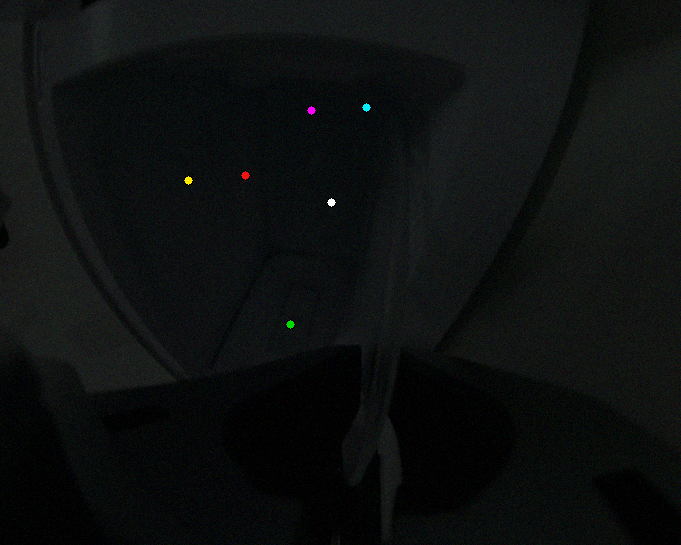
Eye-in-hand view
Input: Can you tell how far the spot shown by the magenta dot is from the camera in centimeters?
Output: About 22.6 centimeters
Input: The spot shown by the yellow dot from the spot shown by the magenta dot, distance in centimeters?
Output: About 16.4 centimeters
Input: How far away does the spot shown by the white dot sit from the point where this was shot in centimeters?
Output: About 32.6 centimeters
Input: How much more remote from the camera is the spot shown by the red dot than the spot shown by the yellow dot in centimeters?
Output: About 8.8 centimeters
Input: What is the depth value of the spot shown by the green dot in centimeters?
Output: About 32.1 centimeters
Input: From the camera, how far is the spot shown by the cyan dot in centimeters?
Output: About 21.9 centimeters
